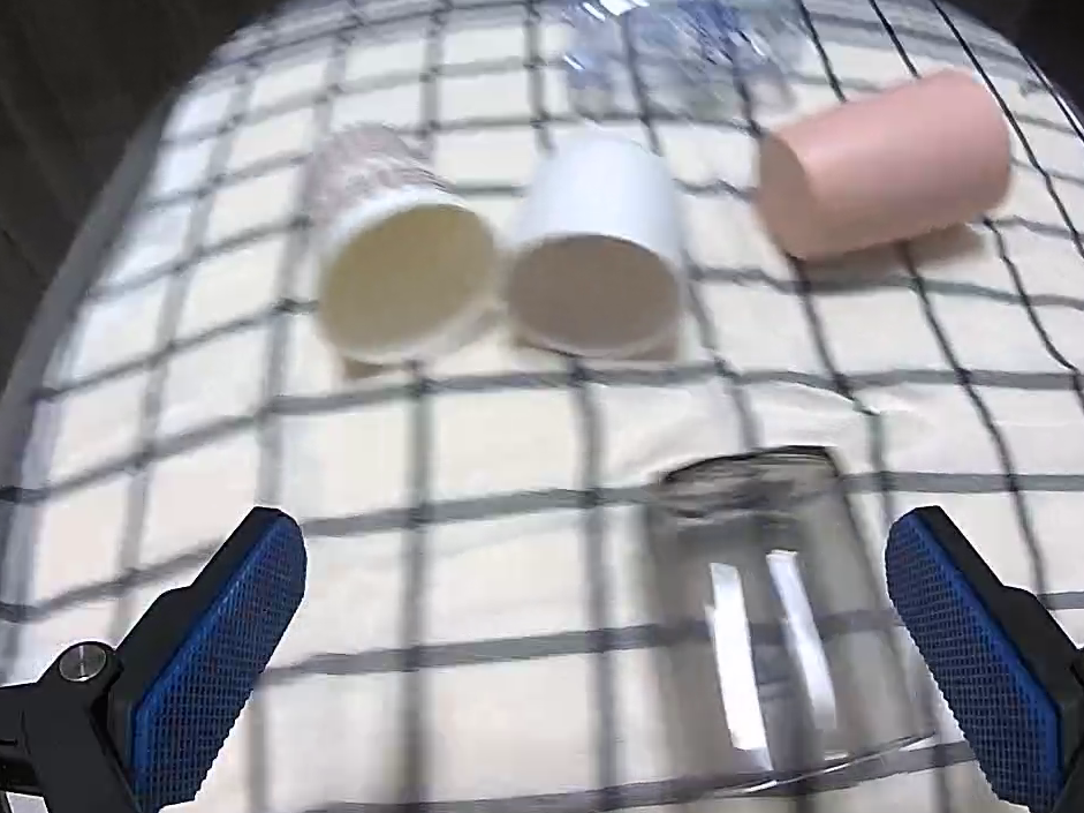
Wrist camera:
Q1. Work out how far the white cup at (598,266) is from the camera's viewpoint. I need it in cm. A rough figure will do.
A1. 24 cm

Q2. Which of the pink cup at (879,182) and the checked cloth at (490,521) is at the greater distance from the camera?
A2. The pink cup

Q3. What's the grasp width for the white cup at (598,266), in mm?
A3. 60 mm

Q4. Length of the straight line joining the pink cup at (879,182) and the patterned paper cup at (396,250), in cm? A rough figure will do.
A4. 19 cm

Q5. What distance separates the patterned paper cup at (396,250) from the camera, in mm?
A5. 237 mm

